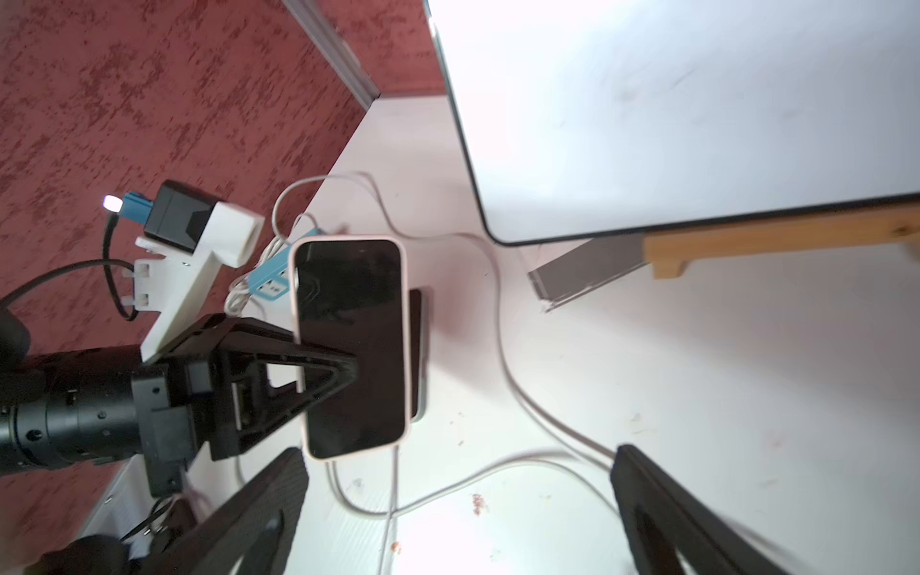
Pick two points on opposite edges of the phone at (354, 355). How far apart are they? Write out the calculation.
Actual size ≈ 14.7 cm
Opposite edges: (344, 235), (363, 451)
Size in the image = sqrt((363 - 344)^2 + (451 - 235)^2) = 217 px
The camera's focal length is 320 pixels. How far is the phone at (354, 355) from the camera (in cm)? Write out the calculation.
Distance = focal length * actual size / size in the image = 320 * 14.7 / 217 = 21.7 cm
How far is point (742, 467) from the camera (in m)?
0.226
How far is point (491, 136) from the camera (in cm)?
28.0
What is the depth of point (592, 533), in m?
0.249
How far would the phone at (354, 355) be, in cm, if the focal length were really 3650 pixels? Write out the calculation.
Distance = focal length * actual size / size in the image = 3650 * 14.7 / 217 = 247.3 cm
